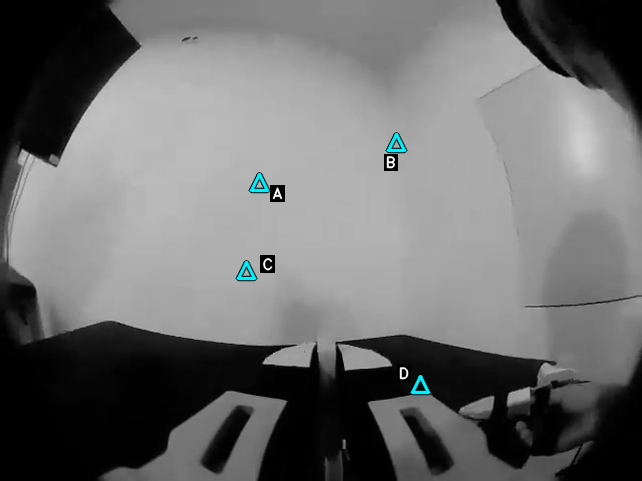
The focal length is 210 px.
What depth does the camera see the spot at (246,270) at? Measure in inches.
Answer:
26.1
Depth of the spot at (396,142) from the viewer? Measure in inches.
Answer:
38.8
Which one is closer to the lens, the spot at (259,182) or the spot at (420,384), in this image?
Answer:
spot at (420,384)
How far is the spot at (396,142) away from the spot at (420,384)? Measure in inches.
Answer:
41.9
